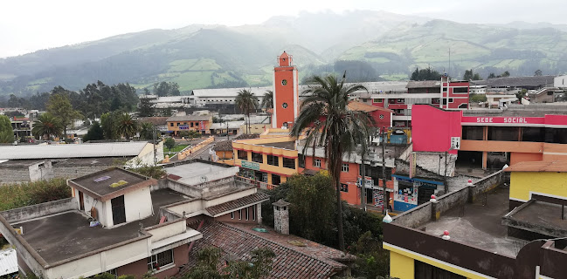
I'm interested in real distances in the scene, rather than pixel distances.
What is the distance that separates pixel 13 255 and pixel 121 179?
19.5ft

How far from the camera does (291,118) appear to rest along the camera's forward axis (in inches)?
2080

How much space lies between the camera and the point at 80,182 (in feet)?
60.5

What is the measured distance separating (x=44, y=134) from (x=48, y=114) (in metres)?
5.21

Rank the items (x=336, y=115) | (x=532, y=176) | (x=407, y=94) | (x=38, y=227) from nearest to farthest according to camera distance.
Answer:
(x=532, y=176), (x=38, y=227), (x=336, y=115), (x=407, y=94)

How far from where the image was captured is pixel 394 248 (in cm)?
1074

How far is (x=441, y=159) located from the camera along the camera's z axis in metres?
30.0

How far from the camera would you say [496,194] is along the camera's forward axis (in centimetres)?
1461

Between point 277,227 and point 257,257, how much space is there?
10799mm

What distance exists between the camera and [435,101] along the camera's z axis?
6994 centimetres

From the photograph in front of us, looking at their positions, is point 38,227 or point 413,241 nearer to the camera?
point 413,241

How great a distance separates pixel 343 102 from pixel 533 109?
87.1 ft

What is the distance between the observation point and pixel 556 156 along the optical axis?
29250 millimetres

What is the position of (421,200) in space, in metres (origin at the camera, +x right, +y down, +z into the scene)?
(10.27, 4.52, 29.50)

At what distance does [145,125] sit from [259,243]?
6391cm

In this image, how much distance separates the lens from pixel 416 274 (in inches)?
418

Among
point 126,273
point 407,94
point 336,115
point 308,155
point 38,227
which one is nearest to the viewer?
point 126,273

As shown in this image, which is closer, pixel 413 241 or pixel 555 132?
pixel 413 241

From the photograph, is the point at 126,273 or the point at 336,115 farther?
the point at 336,115

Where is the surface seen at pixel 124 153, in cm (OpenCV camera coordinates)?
(-1634, 139, 4075)

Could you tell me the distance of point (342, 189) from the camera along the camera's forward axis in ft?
111

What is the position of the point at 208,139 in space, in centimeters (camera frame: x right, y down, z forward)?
(-1386, -8, 7319)

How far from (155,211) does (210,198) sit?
2.54 m
